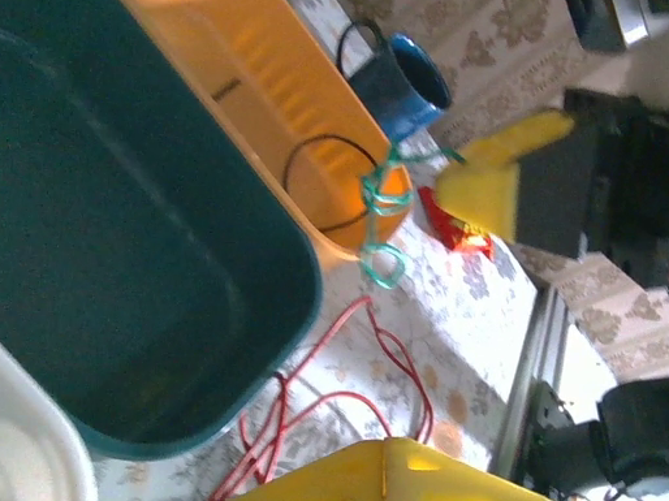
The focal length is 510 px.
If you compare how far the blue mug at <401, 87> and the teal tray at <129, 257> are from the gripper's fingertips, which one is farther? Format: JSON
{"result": "blue mug"}
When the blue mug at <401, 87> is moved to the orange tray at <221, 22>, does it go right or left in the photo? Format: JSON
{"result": "left"}
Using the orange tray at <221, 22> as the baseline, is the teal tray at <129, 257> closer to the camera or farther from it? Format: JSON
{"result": "closer"}
